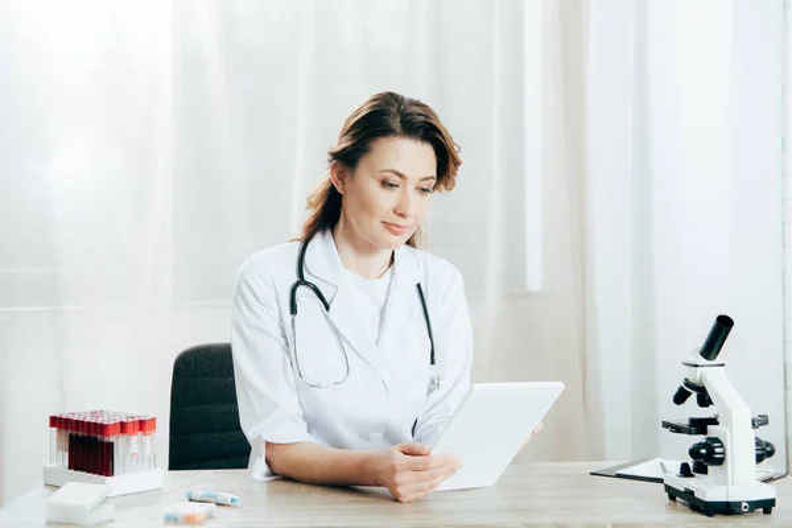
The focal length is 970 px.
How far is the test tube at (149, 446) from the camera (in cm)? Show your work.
Edge pixels: (148, 416), (149, 469)
True size: about 9.5 cm
Apparent size = sqrt((149 - 148)^2 + (469 - 416)^2) = 53 px
Depth = focal length * true size / apparent size = 970 * 9.5 / 53 = 173.9 cm
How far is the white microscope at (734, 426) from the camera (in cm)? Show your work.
Edge pixels: (718, 315), (724, 514)
True size: about 33.5 cm
Apparent size = sqrt((724 - 718)^2 + (514 - 315)^2) = 199 px
Depth = focal length * true size / apparent size = 970 * 33.5 / 199 = 163.3 cm
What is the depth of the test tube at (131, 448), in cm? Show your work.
Edge pixels: (131, 418), (131, 471)
True size: about 9.5 cm
Apparent size = 471 - 418 = 53 px
Depth = focal length * true size / apparent size = 970 * 9.5 / 53 = 173.9 cm
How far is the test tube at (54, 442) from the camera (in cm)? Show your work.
Edge pixels: (53, 414), (53, 464)
True size: about 9.3 cm
Apparent size = 464 - 414 = 50 px
Depth = focal length * true size / apparent size = 970 * 9.3 / 50 = 180.4 cm
